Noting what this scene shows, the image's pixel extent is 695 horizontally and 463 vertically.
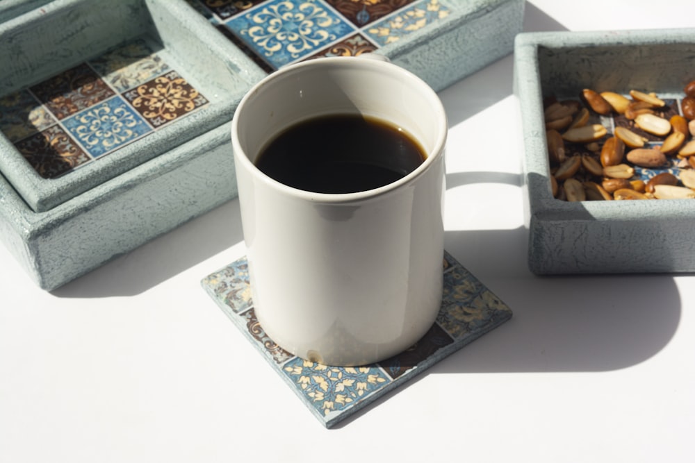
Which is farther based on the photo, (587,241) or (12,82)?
(12,82)

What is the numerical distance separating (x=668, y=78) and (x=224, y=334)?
36 cm

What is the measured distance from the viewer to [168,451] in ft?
1.74

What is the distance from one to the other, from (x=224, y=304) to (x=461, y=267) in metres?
0.14

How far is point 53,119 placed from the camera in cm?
69

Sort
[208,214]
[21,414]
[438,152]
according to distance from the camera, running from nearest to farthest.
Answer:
[438,152]
[21,414]
[208,214]

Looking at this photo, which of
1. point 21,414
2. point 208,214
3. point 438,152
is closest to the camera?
point 438,152

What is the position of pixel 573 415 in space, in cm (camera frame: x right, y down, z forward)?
(12, 10, 53)

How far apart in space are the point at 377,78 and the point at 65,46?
32 cm

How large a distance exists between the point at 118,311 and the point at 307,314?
0.51 feet

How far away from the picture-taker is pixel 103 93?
0.71m

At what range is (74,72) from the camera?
2.39 feet

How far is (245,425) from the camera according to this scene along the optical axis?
537 millimetres

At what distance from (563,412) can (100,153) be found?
0.35m

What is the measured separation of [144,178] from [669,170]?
1.12ft

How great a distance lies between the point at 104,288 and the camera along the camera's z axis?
61 cm

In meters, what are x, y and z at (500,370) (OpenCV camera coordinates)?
(0.09, 0.08, 0.56)

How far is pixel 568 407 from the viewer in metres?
0.54

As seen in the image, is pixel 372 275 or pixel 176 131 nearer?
pixel 372 275

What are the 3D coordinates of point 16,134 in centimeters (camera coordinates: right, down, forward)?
(-23, -7, 68)

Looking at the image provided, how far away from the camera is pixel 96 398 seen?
0.56m

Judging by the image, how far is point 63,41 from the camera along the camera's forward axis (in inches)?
28.3

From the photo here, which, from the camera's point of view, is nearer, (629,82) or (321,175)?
(321,175)
